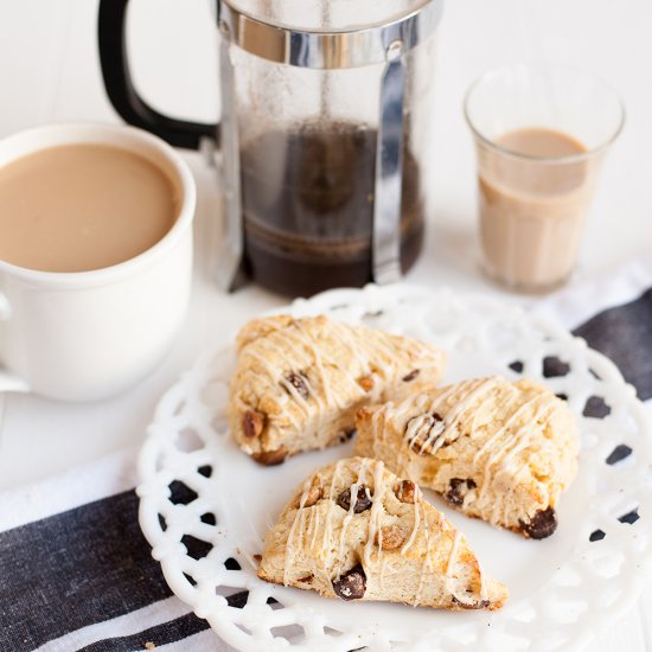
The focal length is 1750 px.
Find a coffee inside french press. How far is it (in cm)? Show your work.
Location: (319, 208)
Endpoints: (245, 255), (409, 146)
Size in the image = sqrt((409 - 245)^2 + (255 - 146)^2) = 197 px
Physical size: about 8.8 cm
Depth = focal length * physical size / size in the image = 1750 * 8.8 / 197 = 78.2 cm
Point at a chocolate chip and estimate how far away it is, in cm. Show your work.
Location: (471, 603)
Endpoints: (451, 601), (489, 605)
Size in the image = sqrt((489 - 451)^2 + (605 - 601)^2) = 38 px
Physical size: about 1.4 cm
Depth = focal length * physical size / size in the image = 1750 * 1.4 / 38 = 64.5 cm
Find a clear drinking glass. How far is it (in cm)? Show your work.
Location: (538, 167)
Endpoints: (524, 291), (550, 65)
Size in the image = sqrt((550 - 524)^2 + (291 - 65)^2) = 227 px
Physical size: about 10.7 cm
Depth = focal length * physical size / size in the image = 1750 * 10.7 / 227 = 82.5 cm
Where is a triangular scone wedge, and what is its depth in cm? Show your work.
Location: (375, 543)
Endpoints: (280, 517), (505, 588)
Size in the image = sqrt((505 - 280)^2 + (588 - 517)^2) = 236 px
Physical size: about 9.0 cm
Depth = focal length * physical size / size in the image = 1750 * 9.0 / 236 = 66.7 cm
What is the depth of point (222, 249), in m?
0.84
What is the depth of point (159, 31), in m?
0.97
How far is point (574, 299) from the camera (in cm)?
81.2
